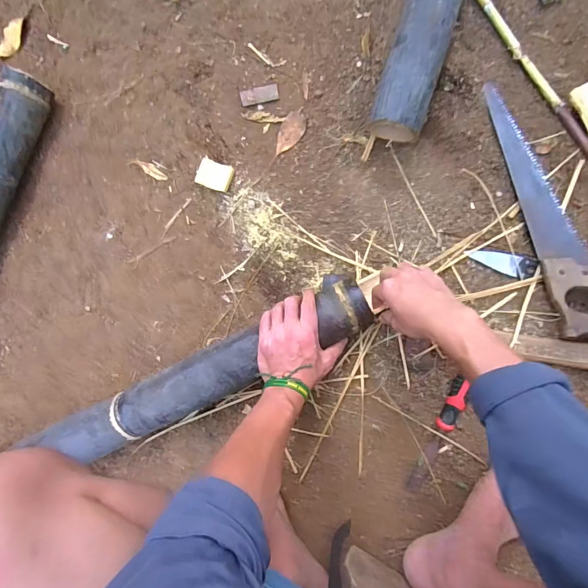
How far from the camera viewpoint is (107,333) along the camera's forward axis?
26.80 inches

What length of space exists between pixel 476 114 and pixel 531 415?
0.482 meters

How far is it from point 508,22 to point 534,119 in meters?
0.170

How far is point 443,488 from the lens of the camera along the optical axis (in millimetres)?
580

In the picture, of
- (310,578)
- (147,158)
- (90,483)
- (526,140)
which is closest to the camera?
(90,483)

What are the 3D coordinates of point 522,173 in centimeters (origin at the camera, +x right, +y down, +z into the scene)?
(33.8, -17.9, 55.9)

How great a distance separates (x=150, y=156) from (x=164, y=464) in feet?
1.774

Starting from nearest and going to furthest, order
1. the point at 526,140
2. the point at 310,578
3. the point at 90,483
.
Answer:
the point at 90,483, the point at 310,578, the point at 526,140

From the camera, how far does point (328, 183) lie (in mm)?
637

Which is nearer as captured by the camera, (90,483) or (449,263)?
(90,483)

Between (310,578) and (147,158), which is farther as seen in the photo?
(147,158)

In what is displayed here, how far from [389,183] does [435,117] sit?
129mm

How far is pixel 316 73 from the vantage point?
0.655 meters

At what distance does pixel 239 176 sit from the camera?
2.174ft

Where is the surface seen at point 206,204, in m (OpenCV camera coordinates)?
(-0.155, -0.158, 0.671)

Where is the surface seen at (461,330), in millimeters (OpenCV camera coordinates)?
(174, 37, 392)

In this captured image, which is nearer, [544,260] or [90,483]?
[90,483]

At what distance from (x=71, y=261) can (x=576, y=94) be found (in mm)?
854

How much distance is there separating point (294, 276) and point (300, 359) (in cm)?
16.9

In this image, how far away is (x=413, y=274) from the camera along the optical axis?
19.07 inches

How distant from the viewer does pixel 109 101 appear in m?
0.687

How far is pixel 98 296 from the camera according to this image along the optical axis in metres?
0.685

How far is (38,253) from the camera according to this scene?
27.33 inches
